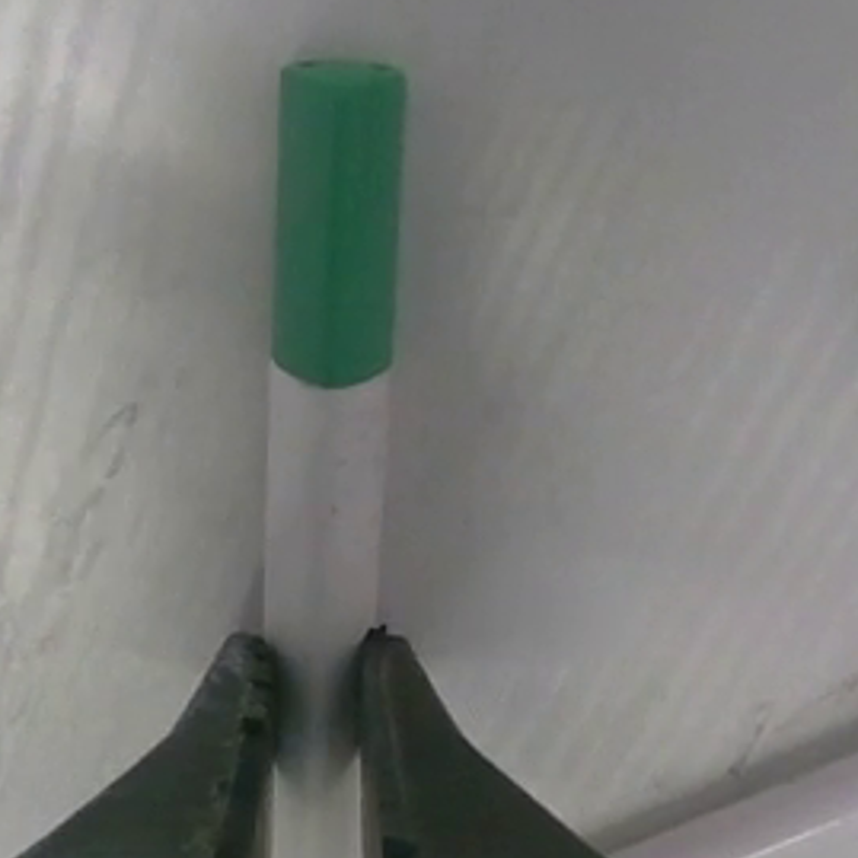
To fit around the green cap near <339, 106>, the fingers should spread 0.011 m.
Along its longest axis, the green cap near <339, 106> measures 0.031 m.
From where the picture was taken, the green cap near <339, 106> is about 0.112 m away.
